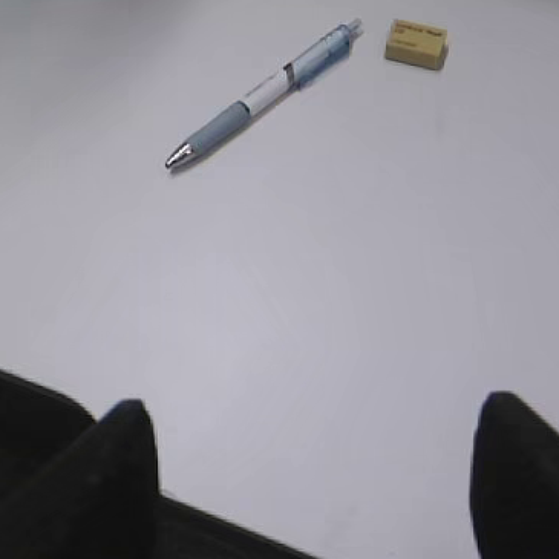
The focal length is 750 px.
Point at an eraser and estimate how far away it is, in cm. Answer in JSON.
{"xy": [414, 43], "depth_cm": 42.4}
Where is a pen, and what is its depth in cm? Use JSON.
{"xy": [333, 46], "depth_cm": 42.5}
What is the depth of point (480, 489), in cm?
11.7
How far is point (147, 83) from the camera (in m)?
0.42
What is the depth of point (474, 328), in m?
0.35
